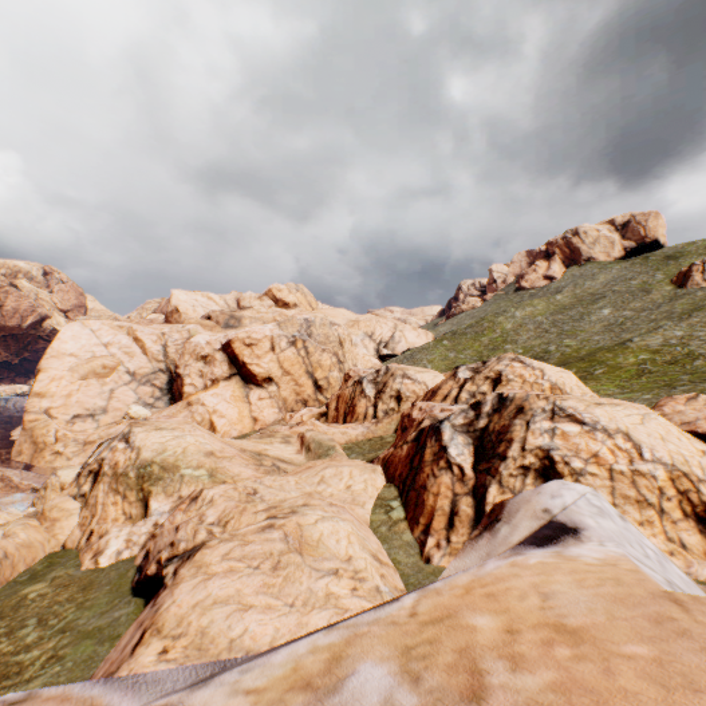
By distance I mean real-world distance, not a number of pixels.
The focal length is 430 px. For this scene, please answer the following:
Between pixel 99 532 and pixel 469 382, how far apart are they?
2634 cm

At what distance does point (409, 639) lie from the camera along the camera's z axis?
3.29m

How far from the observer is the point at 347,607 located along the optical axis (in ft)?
41.4

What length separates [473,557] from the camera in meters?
6.08

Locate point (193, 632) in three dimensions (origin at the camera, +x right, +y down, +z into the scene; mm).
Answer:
(-4113, 7279, 10906)

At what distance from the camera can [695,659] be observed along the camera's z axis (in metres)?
2.48

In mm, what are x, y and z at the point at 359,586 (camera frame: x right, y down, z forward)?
(229, 7538, 13459)

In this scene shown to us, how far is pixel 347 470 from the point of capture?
23060mm

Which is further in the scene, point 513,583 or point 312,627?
point 312,627

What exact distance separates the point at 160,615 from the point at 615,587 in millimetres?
12387

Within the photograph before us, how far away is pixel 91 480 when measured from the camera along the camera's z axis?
27244 millimetres

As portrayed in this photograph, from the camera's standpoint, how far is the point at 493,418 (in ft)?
66.8

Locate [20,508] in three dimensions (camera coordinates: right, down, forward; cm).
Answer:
(-2910, 1378, 3796)

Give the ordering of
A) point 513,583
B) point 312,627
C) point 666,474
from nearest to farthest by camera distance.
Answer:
point 513,583
point 312,627
point 666,474

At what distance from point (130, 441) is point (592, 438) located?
26243 mm

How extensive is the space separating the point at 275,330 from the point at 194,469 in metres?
44.4

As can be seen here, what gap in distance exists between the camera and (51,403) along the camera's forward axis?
60.4m

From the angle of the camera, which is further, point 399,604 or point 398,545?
point 398,545

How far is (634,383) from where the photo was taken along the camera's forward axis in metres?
40.3

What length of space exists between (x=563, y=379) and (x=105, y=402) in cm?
6186

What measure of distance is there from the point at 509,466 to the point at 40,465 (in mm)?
57608

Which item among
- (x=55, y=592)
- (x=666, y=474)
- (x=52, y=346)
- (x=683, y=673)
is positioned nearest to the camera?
(x=683, y=673)

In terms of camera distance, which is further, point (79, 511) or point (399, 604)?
point (79, 511)
